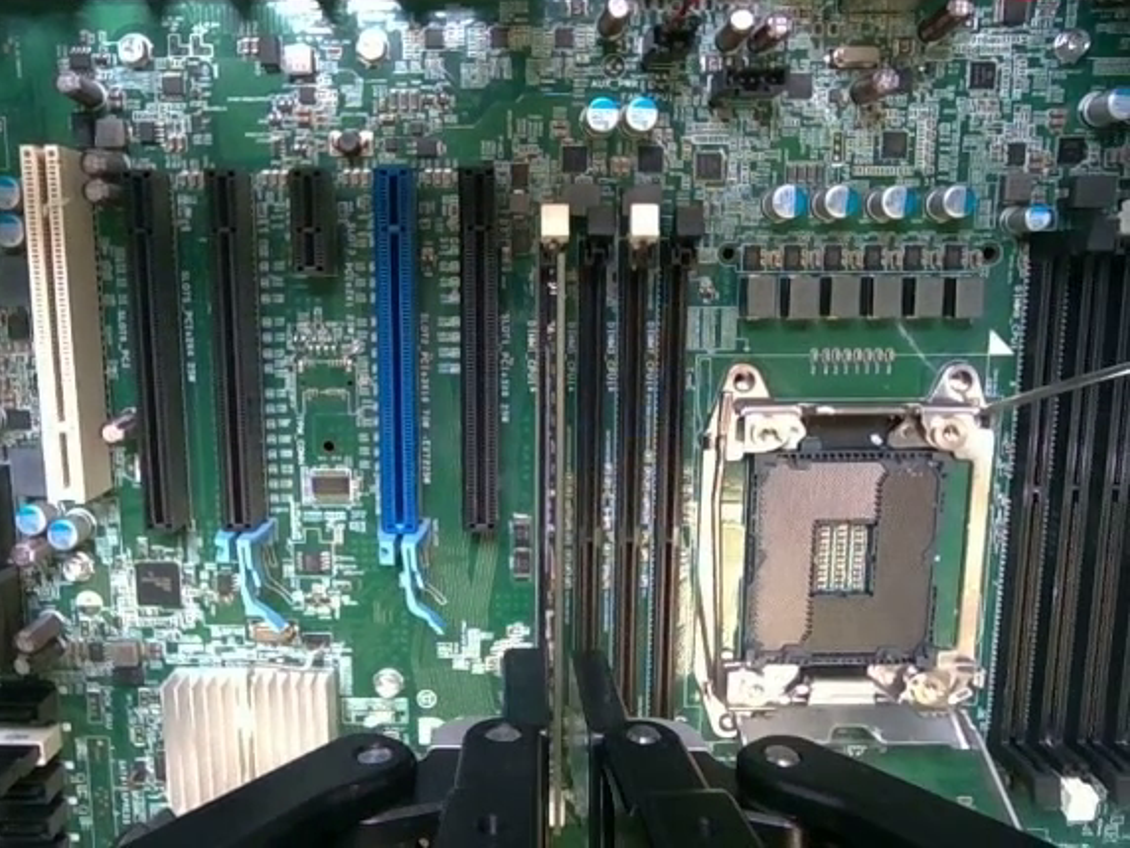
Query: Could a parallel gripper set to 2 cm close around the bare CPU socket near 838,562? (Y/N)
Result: N
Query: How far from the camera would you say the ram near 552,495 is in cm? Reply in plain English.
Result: Depth: 20.3 cm.
